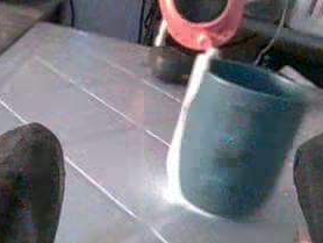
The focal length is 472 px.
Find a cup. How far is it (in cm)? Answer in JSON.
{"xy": [234, 137], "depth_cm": 27.8}
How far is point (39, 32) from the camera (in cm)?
71.2
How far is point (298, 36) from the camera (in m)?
0.767
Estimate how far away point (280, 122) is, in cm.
27.2
